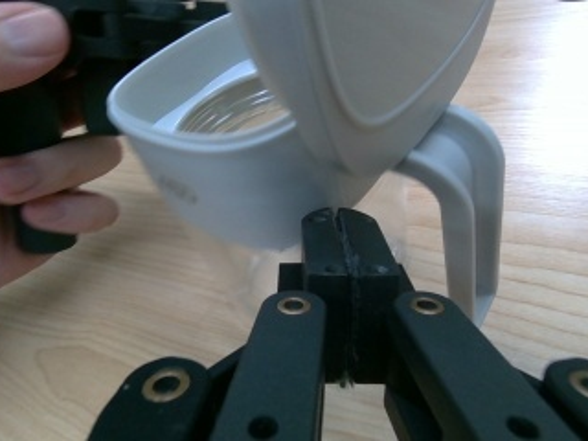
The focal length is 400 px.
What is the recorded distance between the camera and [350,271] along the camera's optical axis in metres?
0.082

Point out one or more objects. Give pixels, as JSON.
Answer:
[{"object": "handle", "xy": [471, 212]}, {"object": "lid", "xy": [364, 63]}]

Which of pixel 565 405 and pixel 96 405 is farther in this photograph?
pixel 96 405

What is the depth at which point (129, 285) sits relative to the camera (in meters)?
0.215

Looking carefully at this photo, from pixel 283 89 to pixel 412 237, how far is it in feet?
0.439

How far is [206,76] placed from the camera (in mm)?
156

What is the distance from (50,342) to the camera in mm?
201

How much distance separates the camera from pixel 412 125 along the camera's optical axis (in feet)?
0.301

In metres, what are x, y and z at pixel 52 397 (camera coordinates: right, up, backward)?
(-0.108, -0.079, -0.179)

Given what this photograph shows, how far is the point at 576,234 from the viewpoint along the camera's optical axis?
165 mm

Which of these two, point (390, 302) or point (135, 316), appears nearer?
point (390, 302)

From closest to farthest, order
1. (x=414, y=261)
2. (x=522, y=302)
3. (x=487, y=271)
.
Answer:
(x=487, y=271), (x=522, y=302), (x=414, y=261)

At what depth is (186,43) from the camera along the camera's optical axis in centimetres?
14.8

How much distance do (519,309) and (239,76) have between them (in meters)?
0.141

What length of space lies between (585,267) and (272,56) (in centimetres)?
15.0

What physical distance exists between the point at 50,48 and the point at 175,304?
12.0 cm

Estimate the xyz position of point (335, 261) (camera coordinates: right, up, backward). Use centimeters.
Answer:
(0.9, -0.9, -8.4)

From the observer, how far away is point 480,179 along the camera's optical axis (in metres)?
0.105
